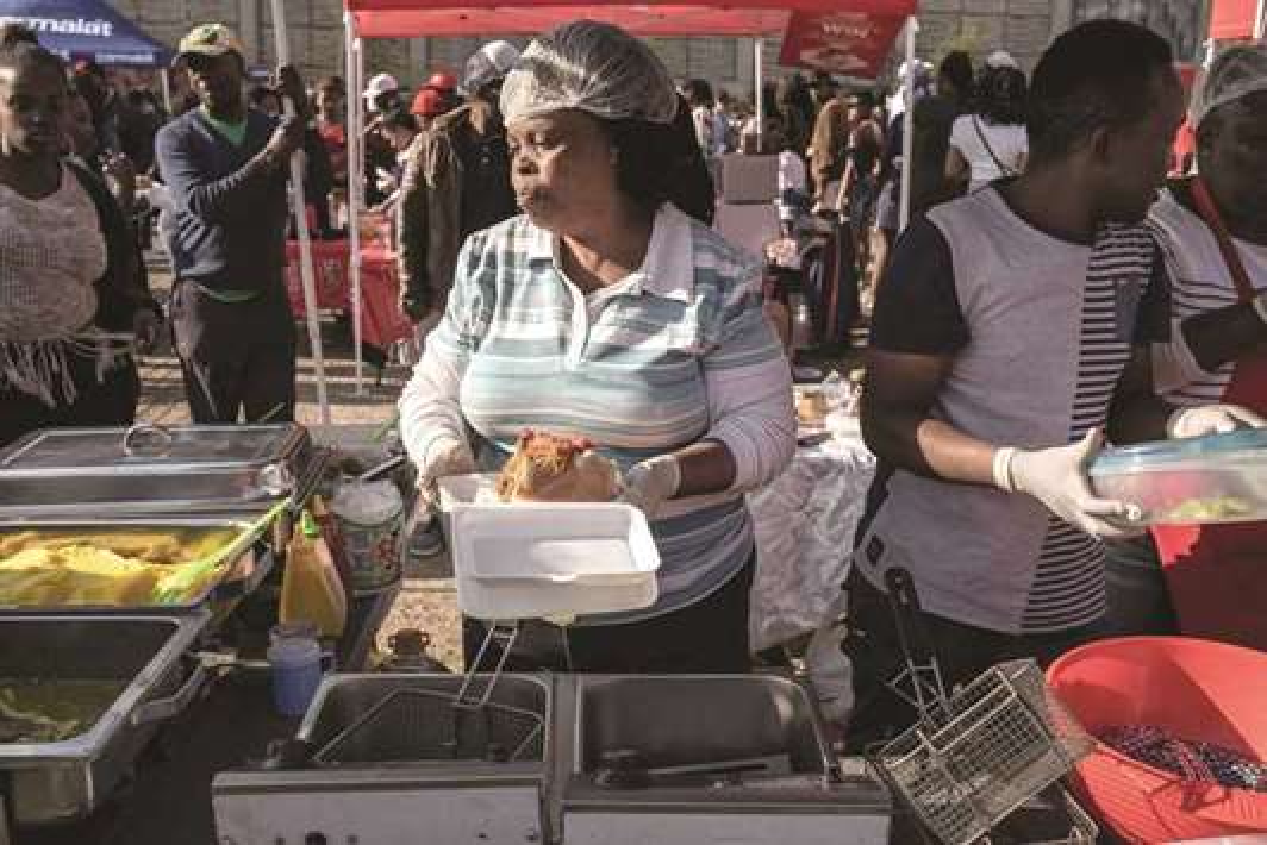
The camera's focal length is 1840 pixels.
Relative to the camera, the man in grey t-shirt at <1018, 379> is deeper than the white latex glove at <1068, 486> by 30 cm.
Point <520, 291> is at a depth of 225 cm.
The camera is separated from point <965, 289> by 219 cm.
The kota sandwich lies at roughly 200 cm from the camera.
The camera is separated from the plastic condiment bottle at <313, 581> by 247 cm.
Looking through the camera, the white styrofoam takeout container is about 195 cm away.
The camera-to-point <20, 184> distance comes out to 336 cm.
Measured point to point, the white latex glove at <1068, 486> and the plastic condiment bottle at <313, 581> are 105 cm apart.
